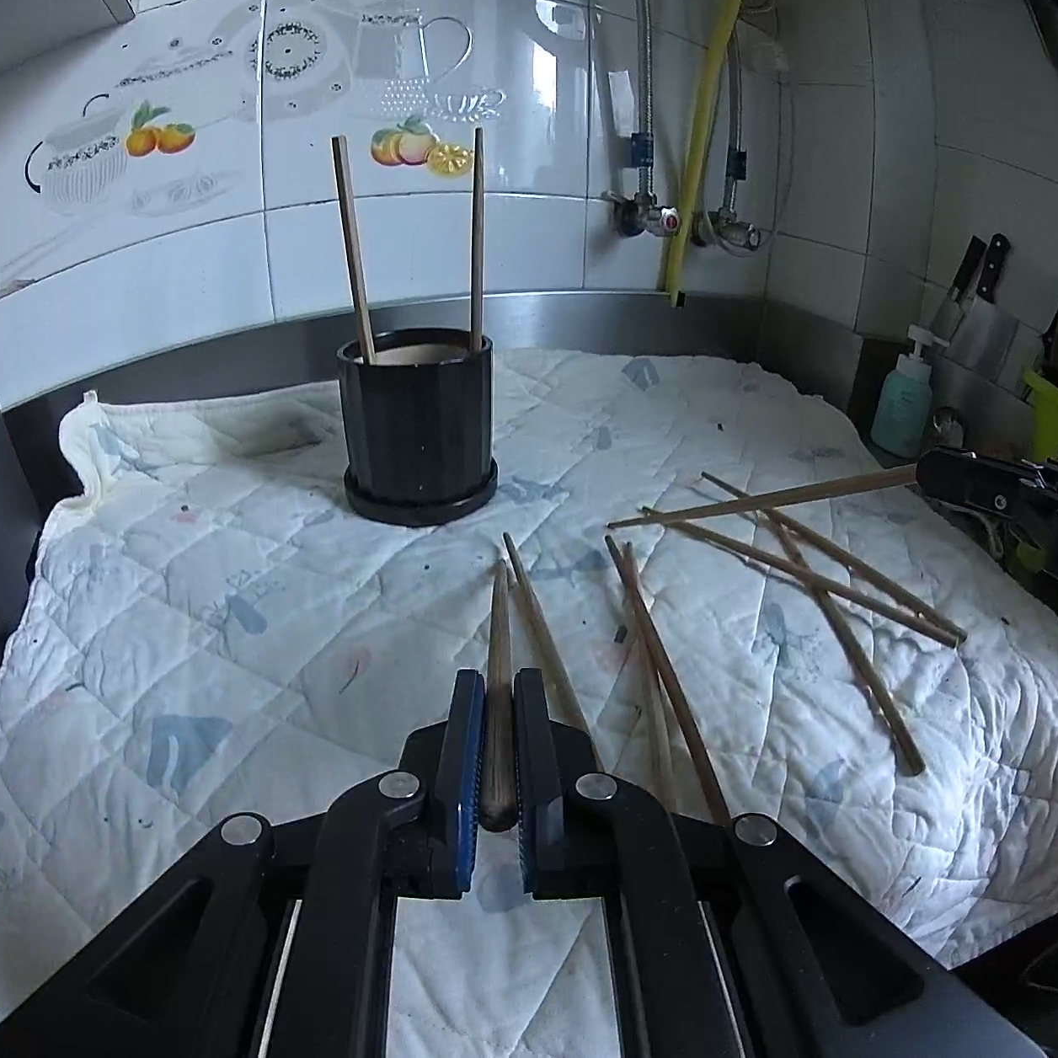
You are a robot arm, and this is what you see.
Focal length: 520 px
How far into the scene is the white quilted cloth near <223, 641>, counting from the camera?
25.1 cm
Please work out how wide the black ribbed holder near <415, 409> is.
9.7 cm
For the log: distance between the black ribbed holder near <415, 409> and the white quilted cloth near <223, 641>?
17.6 cm
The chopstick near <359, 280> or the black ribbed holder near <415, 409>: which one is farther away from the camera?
the black ribbed holder
